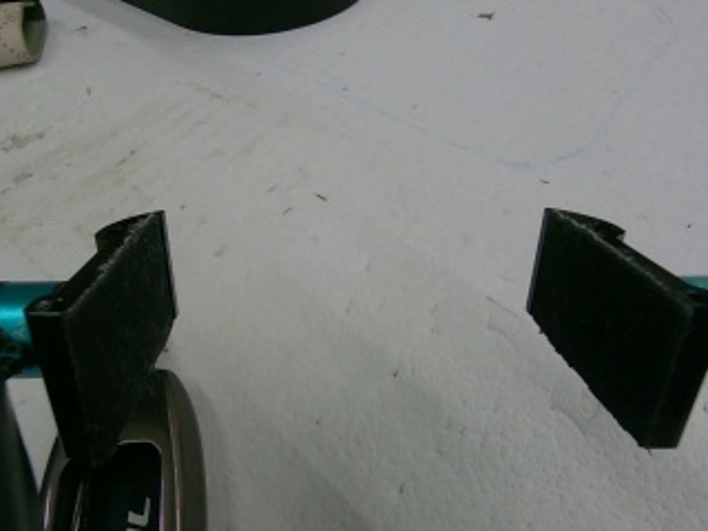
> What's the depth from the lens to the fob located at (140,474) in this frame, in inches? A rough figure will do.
It's roughly 5 inches from the lens.
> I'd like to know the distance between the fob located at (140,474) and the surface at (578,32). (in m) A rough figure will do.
Best guess: 0.30 meters.
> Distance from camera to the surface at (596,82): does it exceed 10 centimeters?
Yes.
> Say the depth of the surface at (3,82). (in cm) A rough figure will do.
Approximately 26 centimeters.
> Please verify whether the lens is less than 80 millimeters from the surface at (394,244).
No.
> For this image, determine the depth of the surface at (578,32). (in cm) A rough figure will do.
Somewhere near 28 centimeters.
